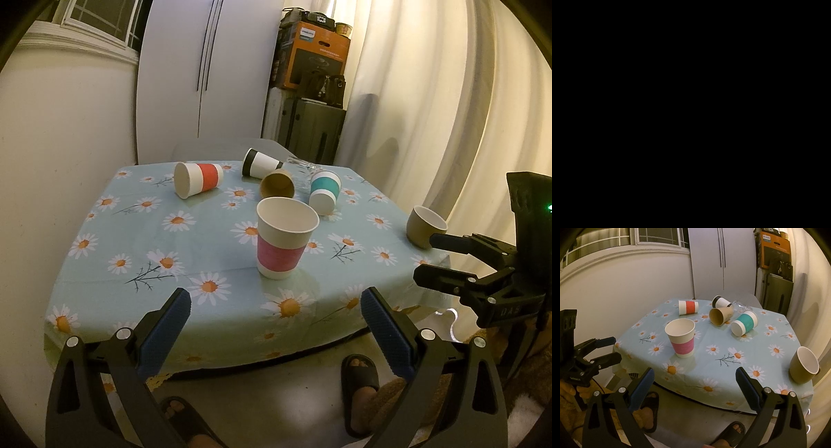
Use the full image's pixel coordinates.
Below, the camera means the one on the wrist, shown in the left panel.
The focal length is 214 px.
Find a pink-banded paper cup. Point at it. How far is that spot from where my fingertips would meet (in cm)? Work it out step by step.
Where the fingertips would meet: pixel (277, 287), depth ≈ 13.1 cm
Pink-banded paper cup: pixel (284, 237), depth ≈ 22.8 cm
Forward = object depth - fingertip depth = 22.8 - 13.1 = 9.7 cm
Right of the fingertips ≈ 0.8 cm
Down from the fingertips ≈ -2.8 cm
Distance = sqrt(forward^2 + right^2 + down^2) = sqrt(9.7^2 + 0.8^2 + (-2.8)^2) = 10.1 cm
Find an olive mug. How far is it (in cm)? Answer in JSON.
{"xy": [425, 227], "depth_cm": 37.0}
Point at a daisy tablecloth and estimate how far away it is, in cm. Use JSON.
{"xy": [137, 241], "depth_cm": 28.6}
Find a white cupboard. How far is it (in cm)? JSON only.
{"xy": [206, 76], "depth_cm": 116.0}
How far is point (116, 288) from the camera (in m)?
0.21
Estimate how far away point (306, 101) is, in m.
1.09
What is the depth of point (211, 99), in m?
1.29
